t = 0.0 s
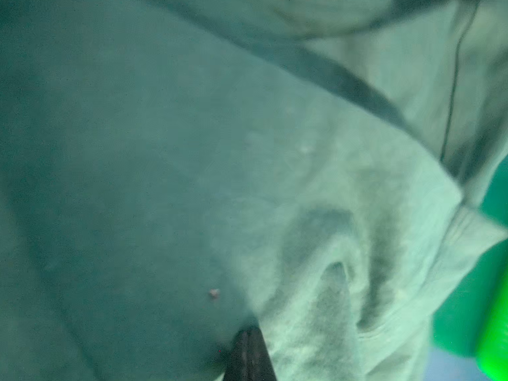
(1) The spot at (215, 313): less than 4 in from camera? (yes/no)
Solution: yes
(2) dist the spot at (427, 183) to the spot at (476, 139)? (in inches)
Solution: 2.0
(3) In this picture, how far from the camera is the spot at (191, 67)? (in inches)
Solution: 2.9
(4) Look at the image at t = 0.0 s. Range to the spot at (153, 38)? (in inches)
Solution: 2.7
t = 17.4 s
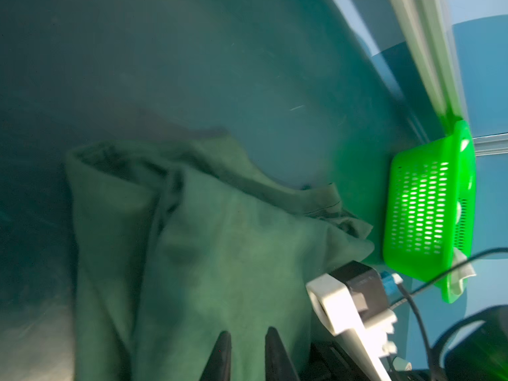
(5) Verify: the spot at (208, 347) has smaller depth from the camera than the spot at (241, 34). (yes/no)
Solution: yes
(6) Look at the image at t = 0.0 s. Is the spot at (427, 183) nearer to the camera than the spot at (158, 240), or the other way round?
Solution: spot at (158, 240)
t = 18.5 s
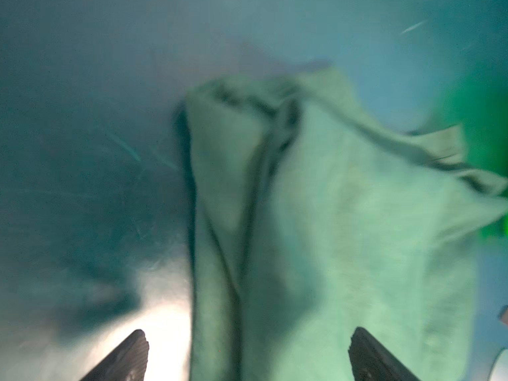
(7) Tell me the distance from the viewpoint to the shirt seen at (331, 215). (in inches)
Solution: 5.0
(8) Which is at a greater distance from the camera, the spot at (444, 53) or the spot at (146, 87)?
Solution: spot at (444, 53)
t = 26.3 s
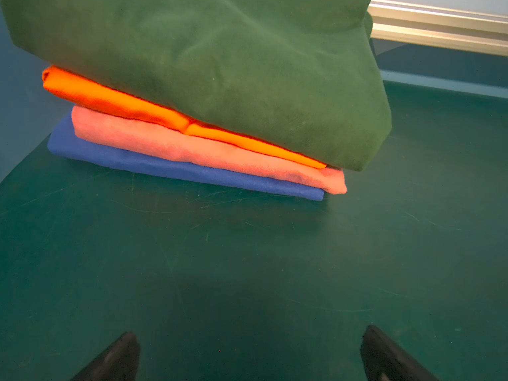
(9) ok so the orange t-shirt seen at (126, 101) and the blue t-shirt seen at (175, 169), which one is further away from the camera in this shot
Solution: blue t-shirt
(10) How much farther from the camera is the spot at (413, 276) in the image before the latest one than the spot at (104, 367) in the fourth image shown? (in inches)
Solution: 4.2
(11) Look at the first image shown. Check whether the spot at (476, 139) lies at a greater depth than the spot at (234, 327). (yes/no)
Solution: yes
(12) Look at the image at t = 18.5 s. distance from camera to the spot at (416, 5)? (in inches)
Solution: 6.6
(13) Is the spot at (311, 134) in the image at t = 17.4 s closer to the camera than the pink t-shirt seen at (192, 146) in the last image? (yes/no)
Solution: no
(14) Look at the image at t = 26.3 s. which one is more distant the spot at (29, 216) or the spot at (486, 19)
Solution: spot at (486, 19)
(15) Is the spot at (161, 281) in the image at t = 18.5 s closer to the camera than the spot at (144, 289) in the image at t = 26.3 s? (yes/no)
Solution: yes
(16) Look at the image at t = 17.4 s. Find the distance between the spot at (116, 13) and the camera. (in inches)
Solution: 4.5
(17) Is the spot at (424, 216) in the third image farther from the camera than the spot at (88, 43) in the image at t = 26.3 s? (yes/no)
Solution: yes
